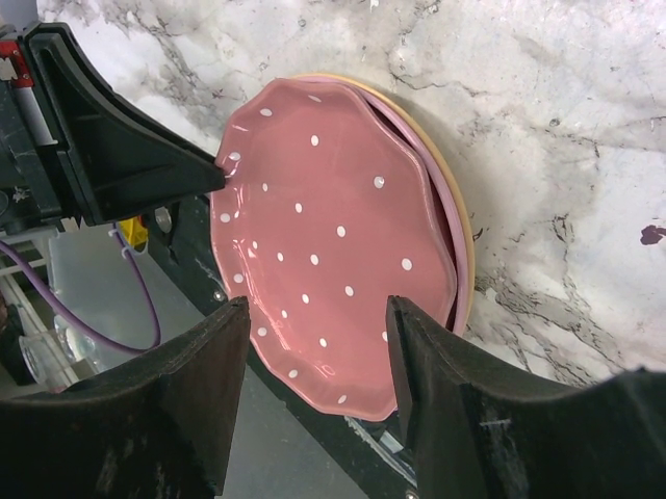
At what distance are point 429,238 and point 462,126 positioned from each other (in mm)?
61

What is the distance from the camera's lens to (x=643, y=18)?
0.481 feet

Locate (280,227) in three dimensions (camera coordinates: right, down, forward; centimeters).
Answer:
(-3.6, -1.6, 26.6)

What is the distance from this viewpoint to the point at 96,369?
0.787 m

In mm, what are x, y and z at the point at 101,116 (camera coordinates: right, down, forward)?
(-126, -73, 217)

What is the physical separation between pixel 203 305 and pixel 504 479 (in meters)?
0.402

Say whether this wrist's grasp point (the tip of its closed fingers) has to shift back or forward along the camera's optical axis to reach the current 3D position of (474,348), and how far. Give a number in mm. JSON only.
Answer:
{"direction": "back", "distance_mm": 55}

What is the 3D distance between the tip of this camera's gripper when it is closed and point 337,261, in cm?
8.9

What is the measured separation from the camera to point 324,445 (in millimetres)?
357

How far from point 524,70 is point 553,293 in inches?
4.09

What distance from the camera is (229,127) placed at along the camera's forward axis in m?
0.254

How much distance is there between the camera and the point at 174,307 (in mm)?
473

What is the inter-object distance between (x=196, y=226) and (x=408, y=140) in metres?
0.270

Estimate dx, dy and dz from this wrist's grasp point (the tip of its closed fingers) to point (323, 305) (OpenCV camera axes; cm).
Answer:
(-0.2, 1.3, 10.7)

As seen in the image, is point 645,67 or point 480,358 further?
point 645,67

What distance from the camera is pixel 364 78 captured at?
228mm

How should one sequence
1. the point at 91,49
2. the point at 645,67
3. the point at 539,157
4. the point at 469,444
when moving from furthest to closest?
the point at 91,49 → the point at 539,157 → the point at 645,67 → the point at 469,444

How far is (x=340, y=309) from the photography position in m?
0.246

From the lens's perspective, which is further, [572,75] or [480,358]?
[572,75]

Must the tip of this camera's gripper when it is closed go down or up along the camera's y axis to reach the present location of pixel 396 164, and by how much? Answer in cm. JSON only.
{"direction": "up", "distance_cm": 6.0}

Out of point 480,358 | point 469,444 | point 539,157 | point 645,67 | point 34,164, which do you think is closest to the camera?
point 469,444

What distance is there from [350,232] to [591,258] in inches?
4.57

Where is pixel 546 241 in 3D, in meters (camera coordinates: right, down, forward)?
(0.099, -0.005, 0.191)

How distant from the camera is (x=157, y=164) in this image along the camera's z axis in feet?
0.805

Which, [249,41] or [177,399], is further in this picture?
[249,41]

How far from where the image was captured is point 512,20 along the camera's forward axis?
173 millimetres

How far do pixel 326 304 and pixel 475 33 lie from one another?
0.540ft
